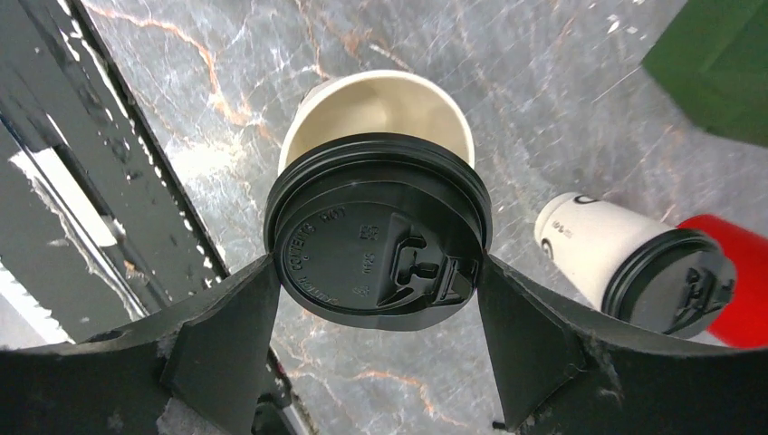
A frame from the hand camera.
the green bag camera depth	27 centimetres
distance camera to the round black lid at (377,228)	13 centimetres
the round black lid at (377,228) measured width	8 centimetres
